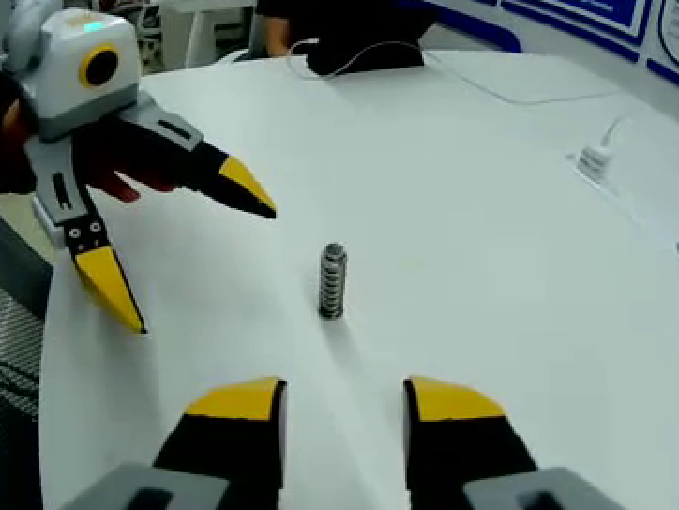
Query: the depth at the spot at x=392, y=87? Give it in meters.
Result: Approx. 0.583 m
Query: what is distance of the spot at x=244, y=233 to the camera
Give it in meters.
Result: Approx. 0.317 m
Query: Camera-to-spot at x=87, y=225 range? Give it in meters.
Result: Approx. 0.180 m
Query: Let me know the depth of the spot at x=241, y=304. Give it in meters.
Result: Approx. 0.264 m
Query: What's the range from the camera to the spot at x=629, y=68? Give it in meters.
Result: Approx. 1.566 m
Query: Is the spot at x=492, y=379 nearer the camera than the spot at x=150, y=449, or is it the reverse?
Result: The spot at x=150, y=449
